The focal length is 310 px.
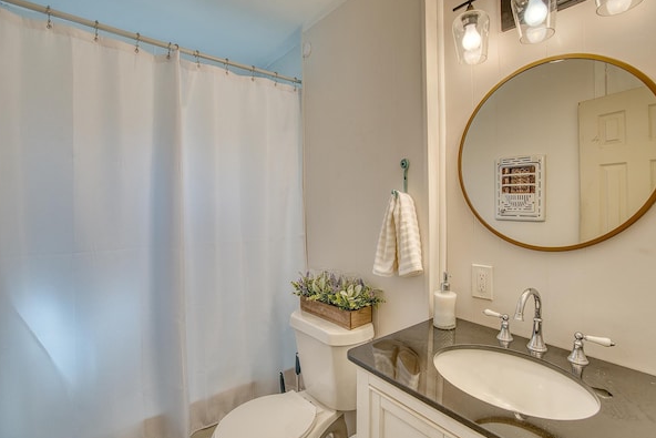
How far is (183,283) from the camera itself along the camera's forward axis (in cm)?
155

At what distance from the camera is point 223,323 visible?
1.73 meters

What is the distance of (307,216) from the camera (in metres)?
1.92

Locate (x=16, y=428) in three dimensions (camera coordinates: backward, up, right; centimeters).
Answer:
(-127, -81, -121)

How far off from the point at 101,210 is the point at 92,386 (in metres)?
0.77

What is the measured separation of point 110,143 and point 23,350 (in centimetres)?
90

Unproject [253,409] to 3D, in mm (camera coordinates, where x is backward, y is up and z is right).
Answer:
(-1378, -821, -321)

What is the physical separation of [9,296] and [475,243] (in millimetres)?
1796

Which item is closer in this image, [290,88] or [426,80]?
[426,80]

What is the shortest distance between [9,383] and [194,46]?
2079 mm

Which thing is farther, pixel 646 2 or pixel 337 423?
pixel 337 423

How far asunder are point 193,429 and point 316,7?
2.31 meters

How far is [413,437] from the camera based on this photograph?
32.0 inches

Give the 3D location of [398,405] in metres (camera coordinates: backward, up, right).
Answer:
(-0.85, -0.50, 0.19)

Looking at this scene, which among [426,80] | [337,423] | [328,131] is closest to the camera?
[426,80]

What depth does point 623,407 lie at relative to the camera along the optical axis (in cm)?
68

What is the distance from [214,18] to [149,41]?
0.48 m

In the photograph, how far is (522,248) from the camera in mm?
1039

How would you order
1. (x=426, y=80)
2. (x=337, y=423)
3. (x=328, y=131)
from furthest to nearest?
1. (x=328, y=131)
2. (x=337, y=423)
3. (x=426, y=80)

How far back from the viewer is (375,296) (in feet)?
4.72

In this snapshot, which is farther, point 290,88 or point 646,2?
point 290,88

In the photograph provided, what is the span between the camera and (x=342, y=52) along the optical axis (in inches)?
63.4

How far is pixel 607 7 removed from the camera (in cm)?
79
